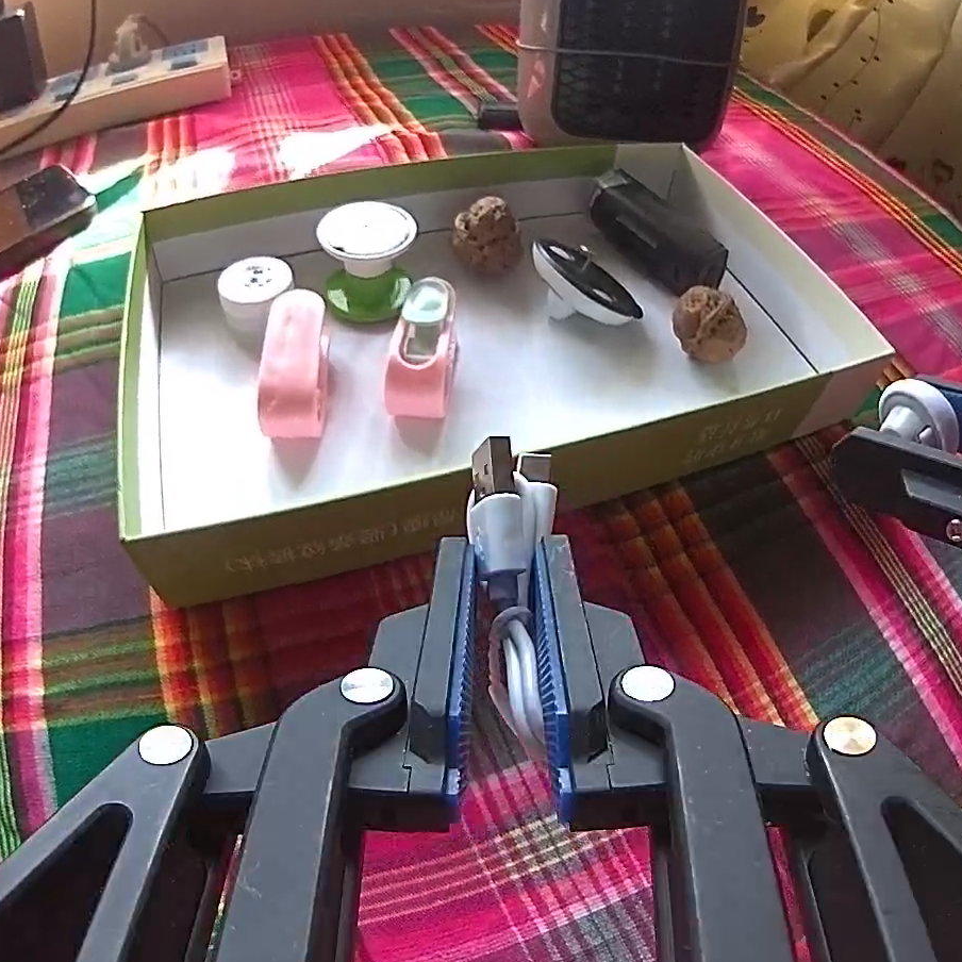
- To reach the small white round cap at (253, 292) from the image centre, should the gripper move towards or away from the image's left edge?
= towards
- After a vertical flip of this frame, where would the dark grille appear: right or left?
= right
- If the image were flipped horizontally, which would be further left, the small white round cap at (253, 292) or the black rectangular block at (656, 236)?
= the black rectangular block
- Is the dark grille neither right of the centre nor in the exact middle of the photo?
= no
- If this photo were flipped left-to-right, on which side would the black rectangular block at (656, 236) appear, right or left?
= left
